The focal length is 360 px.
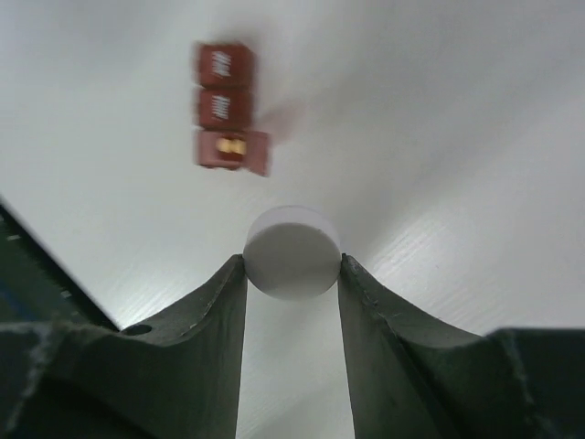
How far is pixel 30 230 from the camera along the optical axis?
0.347 metres

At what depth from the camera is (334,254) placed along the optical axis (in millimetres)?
137

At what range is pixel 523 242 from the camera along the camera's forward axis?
0.247 meters

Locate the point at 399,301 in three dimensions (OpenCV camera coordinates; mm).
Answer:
(27, 21, 94)

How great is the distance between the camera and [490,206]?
0.810 ft

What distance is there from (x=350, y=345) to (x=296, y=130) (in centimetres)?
19.0

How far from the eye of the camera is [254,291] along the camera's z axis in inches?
11.99

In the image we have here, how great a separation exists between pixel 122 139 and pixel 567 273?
0.355m

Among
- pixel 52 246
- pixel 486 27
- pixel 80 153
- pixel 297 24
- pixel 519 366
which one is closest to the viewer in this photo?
pixel 519 366

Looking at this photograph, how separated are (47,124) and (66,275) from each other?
0.146m

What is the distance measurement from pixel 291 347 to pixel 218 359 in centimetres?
23.9

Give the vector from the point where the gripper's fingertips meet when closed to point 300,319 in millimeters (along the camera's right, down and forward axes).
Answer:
(4, 65, 152)

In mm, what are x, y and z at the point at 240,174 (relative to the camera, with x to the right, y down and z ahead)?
(-44, -38, 283)

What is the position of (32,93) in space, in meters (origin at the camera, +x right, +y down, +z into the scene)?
(-0.232, -0.112, 0.310)

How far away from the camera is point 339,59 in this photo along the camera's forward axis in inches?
9.74

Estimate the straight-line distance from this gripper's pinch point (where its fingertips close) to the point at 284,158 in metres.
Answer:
0.139

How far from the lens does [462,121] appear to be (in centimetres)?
23.9

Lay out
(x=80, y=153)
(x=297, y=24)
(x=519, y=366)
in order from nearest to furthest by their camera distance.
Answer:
(x=519, y=366) → (x=297, y=24) → (x=80, y=153)

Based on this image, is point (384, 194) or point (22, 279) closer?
point (384, 194)

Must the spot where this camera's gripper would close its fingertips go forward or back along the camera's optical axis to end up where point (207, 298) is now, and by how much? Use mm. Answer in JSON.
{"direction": "back", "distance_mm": 53}

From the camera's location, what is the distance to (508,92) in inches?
9.00

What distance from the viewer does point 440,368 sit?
4.7cm

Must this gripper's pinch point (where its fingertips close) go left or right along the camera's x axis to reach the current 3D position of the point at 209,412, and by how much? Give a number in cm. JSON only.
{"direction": "left", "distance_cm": 1.8}

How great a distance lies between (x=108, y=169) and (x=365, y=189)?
22.1cm

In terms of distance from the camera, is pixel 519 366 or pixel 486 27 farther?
pixel 486 27

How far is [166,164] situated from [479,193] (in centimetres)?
24.1
